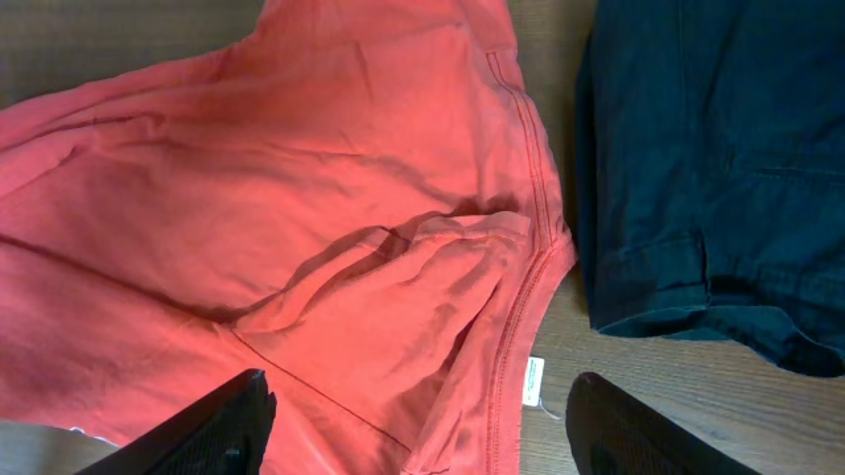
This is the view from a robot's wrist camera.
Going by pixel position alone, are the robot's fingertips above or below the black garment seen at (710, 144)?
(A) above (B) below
B

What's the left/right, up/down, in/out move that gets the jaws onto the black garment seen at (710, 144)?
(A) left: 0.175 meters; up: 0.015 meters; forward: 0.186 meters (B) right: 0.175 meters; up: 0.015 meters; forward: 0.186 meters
B

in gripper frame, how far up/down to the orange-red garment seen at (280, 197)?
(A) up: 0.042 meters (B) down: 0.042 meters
B

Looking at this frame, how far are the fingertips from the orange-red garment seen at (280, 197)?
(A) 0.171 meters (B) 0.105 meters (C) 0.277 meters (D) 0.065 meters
C

